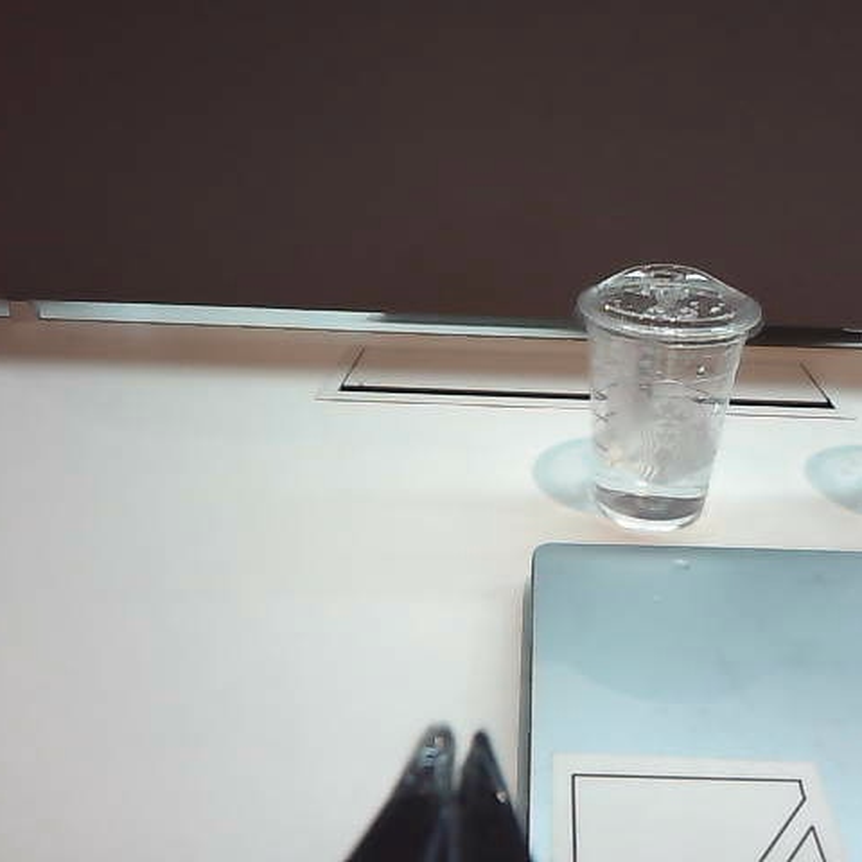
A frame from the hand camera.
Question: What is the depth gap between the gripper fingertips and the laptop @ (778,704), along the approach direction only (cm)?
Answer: 15.8 centimeters.

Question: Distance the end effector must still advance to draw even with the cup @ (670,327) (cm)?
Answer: 30.8 centimeters more.

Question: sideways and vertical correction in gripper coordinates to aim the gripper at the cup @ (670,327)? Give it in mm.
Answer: The gripper should go 70 millimeters right and 68 millimeters down.

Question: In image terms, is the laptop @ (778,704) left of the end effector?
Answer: no

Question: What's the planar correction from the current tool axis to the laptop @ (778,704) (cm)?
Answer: Move 9.8 centimeters right and 16.2 centimeters down.

